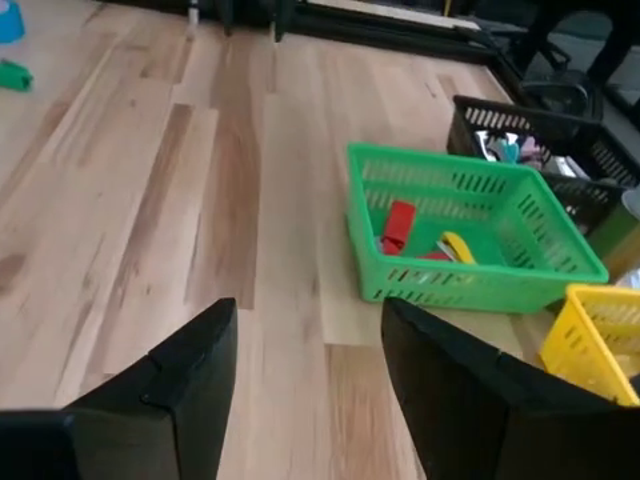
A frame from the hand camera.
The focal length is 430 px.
If the gripper moves 10 cm in the direction it points, is it still short of the green basket seen at (487, 200), or not?
[a] Yes [b] No

[a]

If the gripper moves 66 cm in the direction it points, is it still short of the black basket seen at (574, 138), or not?
[a] No [b] Yes

[a]

If the gripper moves 6 cm in the direction it points, is it still short of the yellow basket seen at (623, 327), or not?
[a] Yes [b] No

[a]

Is it an upward or downward move in the gripper's image to point at the yellow basket seen at (623, 327)?
[a] up [b] down

[b]

Measure the sideways offset of the black basket seen at (574, 138) from the jaws.
[a] right by 28.5 cm [b] left by 28.5 cm

[a]

How far do I need to slide sideways to line up with the green basket seen at (487, 200)?
[a] left by 15.7 cm [b] right by 15.7 cm

[b]

You're trying to reach the yellow basket seen at (623, 327). Move left or right?
[a] left [b] right

[b]

For the gripper to line up with the black basket seen at (574, 138), what vertical move in the gripper's own frame is needed in cm?

Up by 0.2 cm

